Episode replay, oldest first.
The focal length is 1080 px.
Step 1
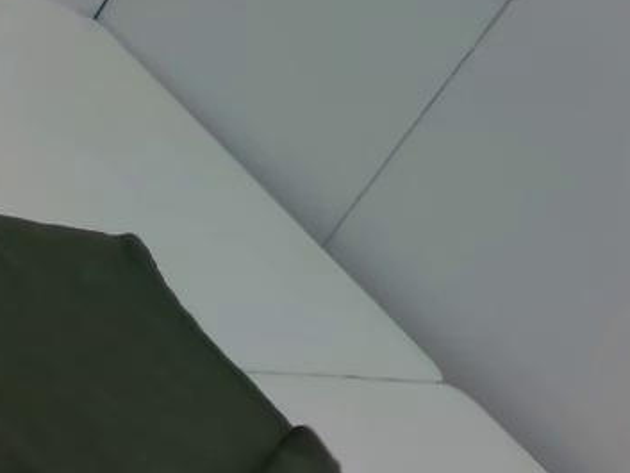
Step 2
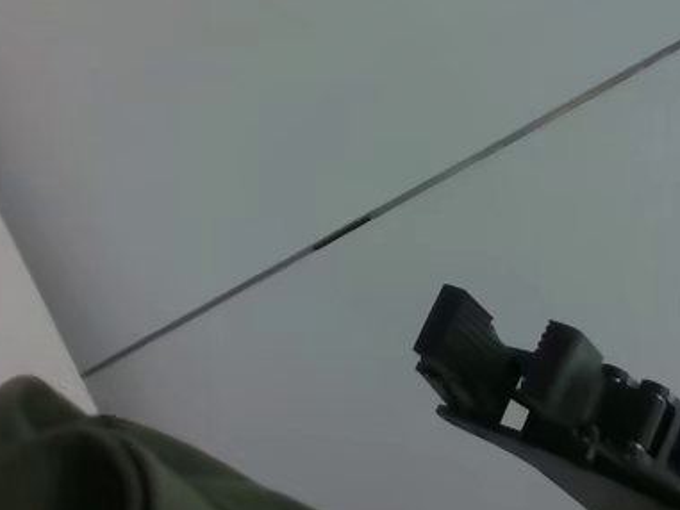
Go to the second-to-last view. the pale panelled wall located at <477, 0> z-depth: 1.01 meters
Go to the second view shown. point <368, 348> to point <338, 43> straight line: 0.21 meters
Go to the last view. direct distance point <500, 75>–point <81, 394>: 0.34 meters
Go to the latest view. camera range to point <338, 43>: 0.74 meters
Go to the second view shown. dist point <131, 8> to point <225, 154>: 0.12 meters
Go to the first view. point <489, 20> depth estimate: 1.00 meters
